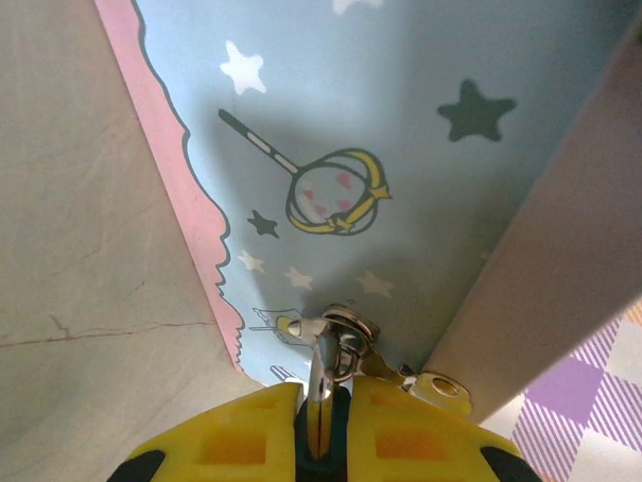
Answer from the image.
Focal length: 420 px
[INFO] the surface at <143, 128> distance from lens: 7.1 centimetres.
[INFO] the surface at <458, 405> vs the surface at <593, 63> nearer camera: The surface at <593, 63>.
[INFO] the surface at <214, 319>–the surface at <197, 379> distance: 2.3 centimetres.
